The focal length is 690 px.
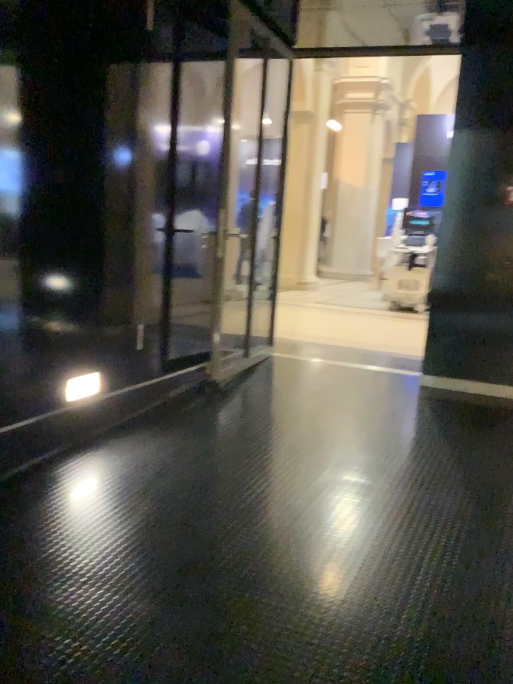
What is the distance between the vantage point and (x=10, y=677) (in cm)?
199

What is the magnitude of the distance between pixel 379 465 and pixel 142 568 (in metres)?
1.56

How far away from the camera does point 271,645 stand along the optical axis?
2.19 metres

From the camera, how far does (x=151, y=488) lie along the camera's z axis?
3.31m

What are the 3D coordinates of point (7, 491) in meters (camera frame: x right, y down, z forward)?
(-1.17, 0.70, 3.22)

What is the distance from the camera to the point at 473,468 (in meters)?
3.69

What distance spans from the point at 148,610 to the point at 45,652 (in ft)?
1.21

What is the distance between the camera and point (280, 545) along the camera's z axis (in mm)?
2815

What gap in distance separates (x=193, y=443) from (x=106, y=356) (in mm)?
770

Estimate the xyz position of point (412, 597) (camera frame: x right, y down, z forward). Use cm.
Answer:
(57, 94, 248)

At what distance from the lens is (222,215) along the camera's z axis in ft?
15.5

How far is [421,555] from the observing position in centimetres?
277

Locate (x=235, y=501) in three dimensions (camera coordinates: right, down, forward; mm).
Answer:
(-99, 749, 3213)

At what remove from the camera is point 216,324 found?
492 centimetres

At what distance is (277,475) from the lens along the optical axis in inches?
139

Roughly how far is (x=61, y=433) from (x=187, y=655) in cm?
182

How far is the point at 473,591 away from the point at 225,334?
2.82m
